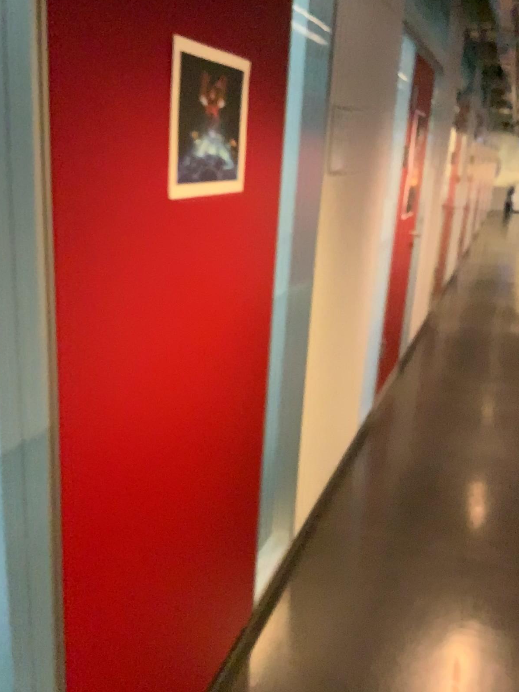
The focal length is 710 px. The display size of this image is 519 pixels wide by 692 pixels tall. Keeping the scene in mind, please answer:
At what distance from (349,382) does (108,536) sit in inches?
86.1

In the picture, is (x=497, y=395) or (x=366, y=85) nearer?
(x=366, y=85)

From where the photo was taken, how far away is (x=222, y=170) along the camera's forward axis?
1583 mm

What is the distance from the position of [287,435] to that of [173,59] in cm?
173

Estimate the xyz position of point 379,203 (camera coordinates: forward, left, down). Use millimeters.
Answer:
(3483, -588, -699)

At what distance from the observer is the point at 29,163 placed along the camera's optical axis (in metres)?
0.99

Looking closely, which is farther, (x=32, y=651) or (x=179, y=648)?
(x=179, y=648)

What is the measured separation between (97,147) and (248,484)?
1.26 meters

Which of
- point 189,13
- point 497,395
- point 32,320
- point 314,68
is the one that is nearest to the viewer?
point 32,320

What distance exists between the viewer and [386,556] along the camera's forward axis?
9.39 ft

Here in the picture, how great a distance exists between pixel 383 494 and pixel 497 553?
656 millimetres

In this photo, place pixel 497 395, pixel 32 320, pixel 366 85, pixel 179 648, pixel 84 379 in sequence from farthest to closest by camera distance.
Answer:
pixel 497 395 > pixel 366 85 > pixel 179 648 > pixel 84 379 > pixel 32 320

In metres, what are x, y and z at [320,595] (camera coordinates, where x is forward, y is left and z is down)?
(2.59, -0.23, 0.92)

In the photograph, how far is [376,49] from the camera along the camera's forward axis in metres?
3.12

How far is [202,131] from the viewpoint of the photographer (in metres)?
1.48

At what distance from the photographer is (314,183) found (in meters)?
2.40

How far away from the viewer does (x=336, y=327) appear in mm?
2935

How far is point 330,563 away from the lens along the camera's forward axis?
2806mm

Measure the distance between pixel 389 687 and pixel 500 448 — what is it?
2.19 meters

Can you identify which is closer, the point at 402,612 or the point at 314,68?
the point at 314,68

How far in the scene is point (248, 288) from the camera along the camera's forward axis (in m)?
1.87

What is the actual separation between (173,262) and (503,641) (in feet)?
5.95

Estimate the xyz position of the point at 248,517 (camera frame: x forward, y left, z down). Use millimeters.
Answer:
(2166, 33, 526)
